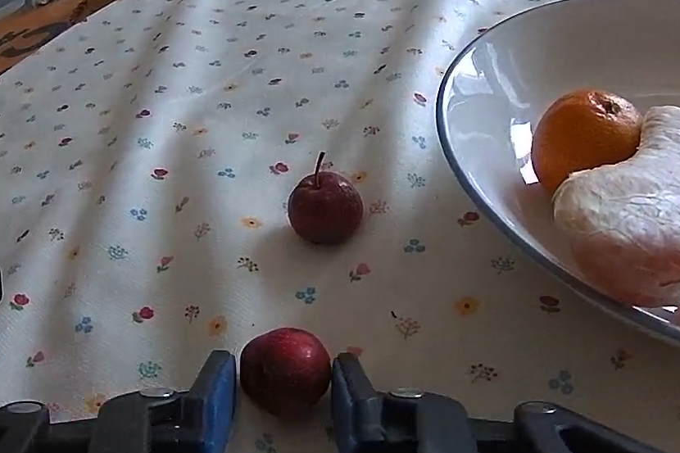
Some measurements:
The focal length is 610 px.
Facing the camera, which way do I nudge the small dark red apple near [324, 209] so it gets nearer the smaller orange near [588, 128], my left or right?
Left
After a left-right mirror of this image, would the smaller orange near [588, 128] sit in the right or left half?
Left
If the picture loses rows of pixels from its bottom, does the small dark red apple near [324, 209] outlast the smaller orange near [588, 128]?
No
